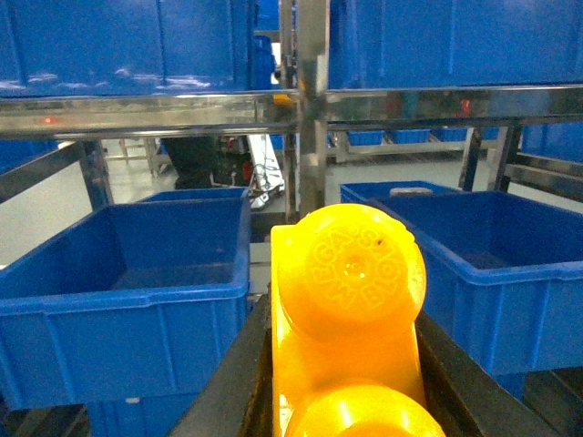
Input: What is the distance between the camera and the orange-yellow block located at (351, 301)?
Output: Approx. 6.5 cm.
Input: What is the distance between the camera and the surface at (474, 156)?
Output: Approx. 124.9 cm.
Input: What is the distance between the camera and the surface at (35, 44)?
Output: Approx. 50.6 cm.
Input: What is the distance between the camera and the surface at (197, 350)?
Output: Approx. 47.6 cm.
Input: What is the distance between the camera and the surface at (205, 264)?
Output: Approx. 93.8 cm.
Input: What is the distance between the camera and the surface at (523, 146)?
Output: Approx. 132.0 cm.
